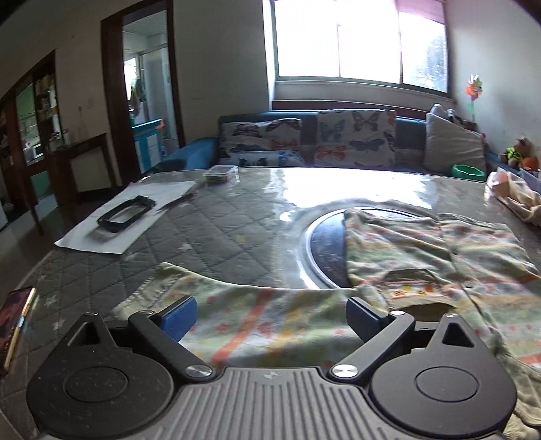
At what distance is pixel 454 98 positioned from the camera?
1951 millimetres

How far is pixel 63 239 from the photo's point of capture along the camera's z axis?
0.37 metres

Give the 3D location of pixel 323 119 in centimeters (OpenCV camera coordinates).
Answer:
(36.6, -86.5, 165.4)

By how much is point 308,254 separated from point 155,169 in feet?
4.19

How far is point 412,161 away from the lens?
5.501ft

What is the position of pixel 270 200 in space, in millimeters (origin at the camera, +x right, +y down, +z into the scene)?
(-5, -70, 448)

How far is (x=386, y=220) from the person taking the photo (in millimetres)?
366

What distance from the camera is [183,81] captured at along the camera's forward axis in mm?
1717

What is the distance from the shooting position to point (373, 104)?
1.99 metres

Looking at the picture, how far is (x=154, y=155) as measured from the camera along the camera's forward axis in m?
3.07

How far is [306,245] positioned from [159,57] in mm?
4249

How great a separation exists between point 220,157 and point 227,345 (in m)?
1.66

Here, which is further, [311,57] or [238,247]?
[311,57]

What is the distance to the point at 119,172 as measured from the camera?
7.218 feet

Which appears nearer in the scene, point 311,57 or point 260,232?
point 260,232

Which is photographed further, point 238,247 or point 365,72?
point 365,72

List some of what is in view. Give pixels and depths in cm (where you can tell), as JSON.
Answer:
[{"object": "pale green patterned shirt", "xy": [423, 257], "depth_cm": 28.4}, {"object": "grey quilted table", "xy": [216, 234], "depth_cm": 35.9}, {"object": "small box", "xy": [220, 173], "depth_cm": 54.4}, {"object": "phone", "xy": [15, 325]}]

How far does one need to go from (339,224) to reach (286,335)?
0.711 feet
